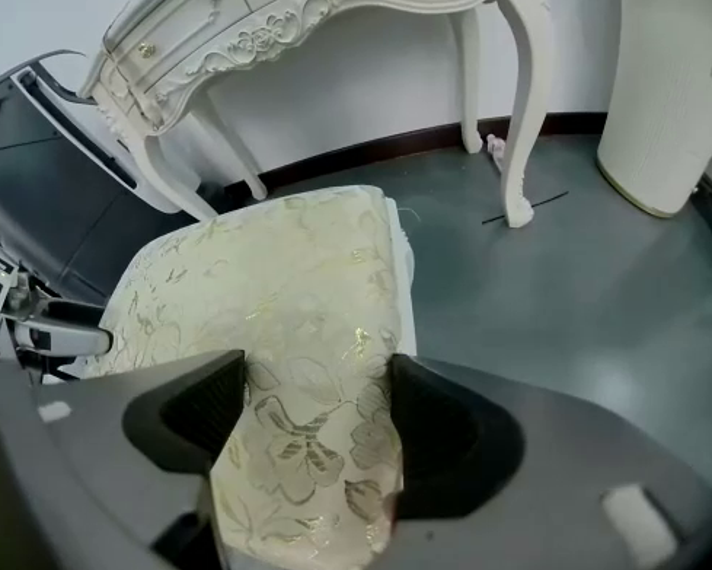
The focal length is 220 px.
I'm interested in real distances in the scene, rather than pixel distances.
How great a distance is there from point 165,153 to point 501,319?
1264 mm

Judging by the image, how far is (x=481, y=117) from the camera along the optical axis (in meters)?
0.636

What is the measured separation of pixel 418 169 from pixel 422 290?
48.3cm

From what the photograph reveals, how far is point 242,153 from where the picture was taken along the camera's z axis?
73.7 centimetres

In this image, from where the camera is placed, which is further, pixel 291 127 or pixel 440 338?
pixel 291 127

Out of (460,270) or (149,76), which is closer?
(149,76)

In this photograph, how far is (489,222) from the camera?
0.600m

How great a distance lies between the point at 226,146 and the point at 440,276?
89.0cm

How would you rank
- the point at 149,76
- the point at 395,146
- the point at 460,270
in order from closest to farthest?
the point at 149,76 → the point at 460,270 → the point at 395,146

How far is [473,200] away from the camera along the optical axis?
64.4cm

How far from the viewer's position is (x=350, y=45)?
0.444 m

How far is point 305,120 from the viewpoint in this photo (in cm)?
66.8

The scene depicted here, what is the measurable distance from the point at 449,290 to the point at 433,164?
509mm

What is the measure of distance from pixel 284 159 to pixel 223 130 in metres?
0.285

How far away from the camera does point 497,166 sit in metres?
0.673

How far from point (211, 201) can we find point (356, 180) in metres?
0.614

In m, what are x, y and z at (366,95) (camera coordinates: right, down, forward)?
(0.059, -0.641, 0.597)

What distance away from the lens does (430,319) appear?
0.540m

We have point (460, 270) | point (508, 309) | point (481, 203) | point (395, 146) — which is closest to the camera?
point (508, 309)

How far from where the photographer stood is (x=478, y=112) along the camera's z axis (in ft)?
2.050

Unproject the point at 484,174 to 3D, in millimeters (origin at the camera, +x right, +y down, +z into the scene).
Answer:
(463, -367, 677)

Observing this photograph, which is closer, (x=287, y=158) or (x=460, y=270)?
(x=460, y=270)

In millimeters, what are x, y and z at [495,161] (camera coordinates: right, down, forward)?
(525, -422, 674)
